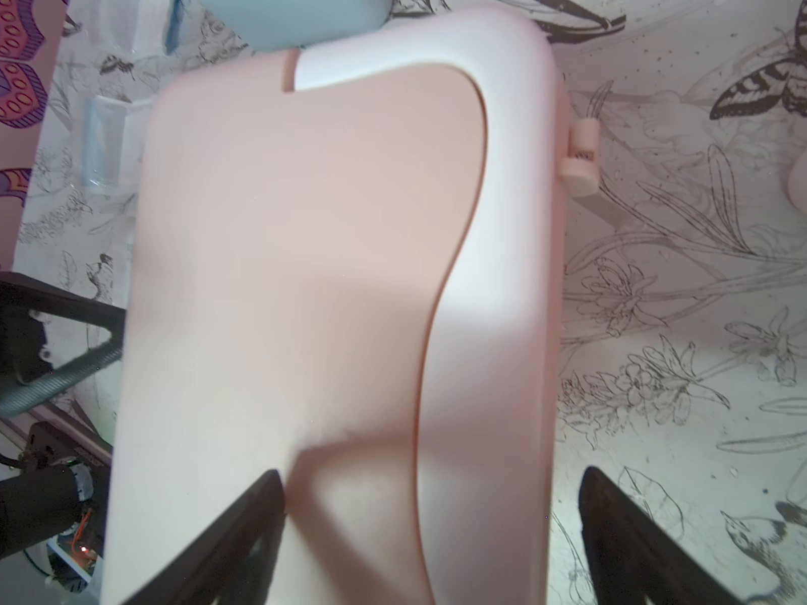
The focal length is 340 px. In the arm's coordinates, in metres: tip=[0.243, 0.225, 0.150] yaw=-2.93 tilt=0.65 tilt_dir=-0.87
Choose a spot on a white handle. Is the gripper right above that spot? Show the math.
White handle: at (501, 236)
Spot straight below the gripper: (433, 490)
Error right in the image ≈ 0.021 m
Error up in the image ≈ 0.063 m
Image right, in the arm's axes = (cos(yaw), sin(yaw)) = (cos(-2.93), sin(-2.93)) = (-0.978, -0.210)
Image up, in the arm's axes = (-sin(yaw), cos(yaw)) = (0.210, -0.978)
Move = error right × image right + error up × image up = 0.021 × (-0.978, -0.210) + 0.063 × (0.210, -0.978) = (-0.007, -0.066) m
New position = tip + move = (0.243, 0.225) + (-0.007, -0.066) = (0.236, 0.159) m
Distance to move = √((-0.007)² + (-0.066)²) = 0.066 m
Lined up (within 0.02 m)? 0.066 ≥ 0.02, so no
